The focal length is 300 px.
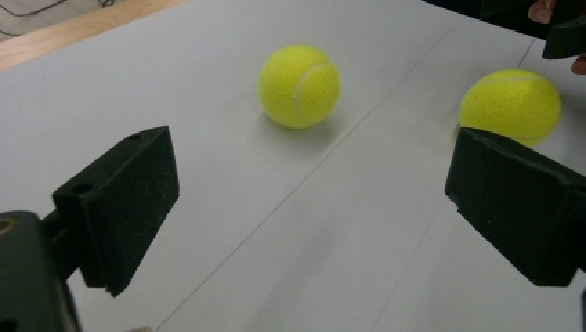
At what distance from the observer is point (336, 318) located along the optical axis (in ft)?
0.56

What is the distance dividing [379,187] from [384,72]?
0.526 feet

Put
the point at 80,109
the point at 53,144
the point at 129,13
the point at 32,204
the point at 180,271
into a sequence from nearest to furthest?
the point at 180,271 → the point at 32,204 → the point at 53,144 → the point at 80,109 → the point at 129,13

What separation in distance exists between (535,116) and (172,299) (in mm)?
271

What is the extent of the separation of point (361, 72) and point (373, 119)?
0.08 meters

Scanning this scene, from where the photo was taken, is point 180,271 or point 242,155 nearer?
point 180,271

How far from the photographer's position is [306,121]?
23.4 cm

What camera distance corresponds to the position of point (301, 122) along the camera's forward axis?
235mm

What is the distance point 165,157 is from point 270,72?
155 millimetres

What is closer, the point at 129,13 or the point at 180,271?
the point at 180,271

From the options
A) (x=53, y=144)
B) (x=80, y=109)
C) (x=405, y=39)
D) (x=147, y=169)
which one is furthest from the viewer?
(x=405, y=39)

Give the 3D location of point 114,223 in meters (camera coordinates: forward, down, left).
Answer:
(0.065, 0.013, 0.039)

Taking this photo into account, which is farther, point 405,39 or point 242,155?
point 405,39

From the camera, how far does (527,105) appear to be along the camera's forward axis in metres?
0.21

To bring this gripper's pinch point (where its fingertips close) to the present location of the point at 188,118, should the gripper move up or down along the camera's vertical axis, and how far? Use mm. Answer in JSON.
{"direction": "up", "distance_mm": 37}

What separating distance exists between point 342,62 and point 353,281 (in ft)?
0.79

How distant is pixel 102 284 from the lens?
0.07m

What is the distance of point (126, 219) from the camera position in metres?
0.07

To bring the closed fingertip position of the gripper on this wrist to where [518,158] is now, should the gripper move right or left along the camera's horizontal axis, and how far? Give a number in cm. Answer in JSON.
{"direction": "right", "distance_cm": 3.8}

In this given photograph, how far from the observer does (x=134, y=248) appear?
0.07 meters

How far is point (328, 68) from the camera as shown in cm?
22.6

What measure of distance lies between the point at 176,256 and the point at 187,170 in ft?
0.22

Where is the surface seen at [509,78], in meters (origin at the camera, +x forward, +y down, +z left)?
(0.226, -0.067, -0.165)

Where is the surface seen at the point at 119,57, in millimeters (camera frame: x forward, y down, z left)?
(312, -114, 182)

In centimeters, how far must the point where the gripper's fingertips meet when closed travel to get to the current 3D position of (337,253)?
10.9

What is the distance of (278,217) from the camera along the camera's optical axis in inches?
8.16

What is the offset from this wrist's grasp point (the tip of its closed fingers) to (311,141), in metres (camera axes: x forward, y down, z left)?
(0.148, -0.016, -0.011)
